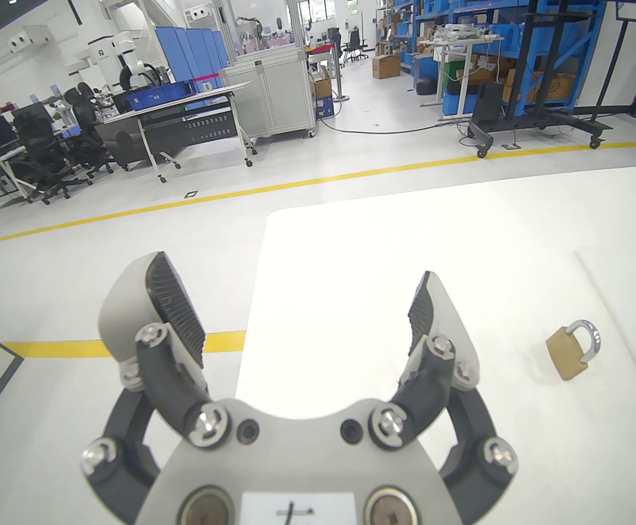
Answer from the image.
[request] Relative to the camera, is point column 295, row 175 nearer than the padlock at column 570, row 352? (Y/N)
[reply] N.
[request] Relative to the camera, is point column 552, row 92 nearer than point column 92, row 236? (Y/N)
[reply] N.
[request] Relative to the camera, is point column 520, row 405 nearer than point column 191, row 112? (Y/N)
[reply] Y.
